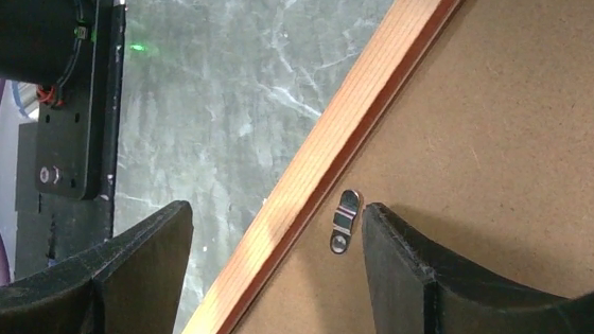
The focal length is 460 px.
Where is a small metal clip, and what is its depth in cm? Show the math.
Pixel: (350, 199)
Endpoints: (334, 252), (353, 190)
Span in pixels = √((353 - 334)² + (252 - 190)²) = 65 px
Real span ≈ 2.3 cm
Depth = focal length × real span / span in pixels = 460 × 2.3 / 65 = 16.3 cm
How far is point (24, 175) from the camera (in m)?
0.34
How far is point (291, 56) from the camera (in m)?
0.19
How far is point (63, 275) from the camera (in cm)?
8.5
